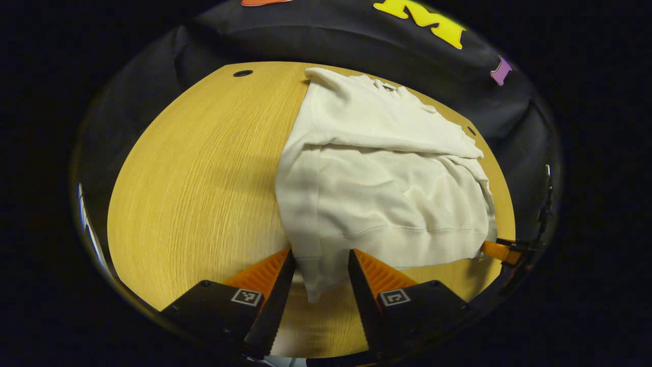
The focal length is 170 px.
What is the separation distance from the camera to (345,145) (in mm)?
211

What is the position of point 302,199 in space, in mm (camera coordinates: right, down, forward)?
(-24, 15, 169)

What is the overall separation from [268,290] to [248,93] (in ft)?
1.226

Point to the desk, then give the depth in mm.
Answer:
(193,173), 165 mm

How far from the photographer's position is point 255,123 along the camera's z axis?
0.711 feet

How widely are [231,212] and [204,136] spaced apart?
0.517 feet

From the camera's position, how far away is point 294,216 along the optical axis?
0.527 ft

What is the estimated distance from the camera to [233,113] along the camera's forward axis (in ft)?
0.738

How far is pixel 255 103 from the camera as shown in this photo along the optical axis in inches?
9.60

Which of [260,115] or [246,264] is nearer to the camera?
[246,264]

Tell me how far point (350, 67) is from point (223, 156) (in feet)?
1.773

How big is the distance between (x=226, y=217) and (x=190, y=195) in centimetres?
6.6

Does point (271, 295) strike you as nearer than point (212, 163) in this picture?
Yes

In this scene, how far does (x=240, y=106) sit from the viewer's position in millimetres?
237

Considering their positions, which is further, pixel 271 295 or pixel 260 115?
pixel 260 115

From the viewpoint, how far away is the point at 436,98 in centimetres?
44.3

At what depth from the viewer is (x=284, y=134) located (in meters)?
0.212

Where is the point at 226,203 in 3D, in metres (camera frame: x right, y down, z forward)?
(-0.110, 0.020, 0.157)
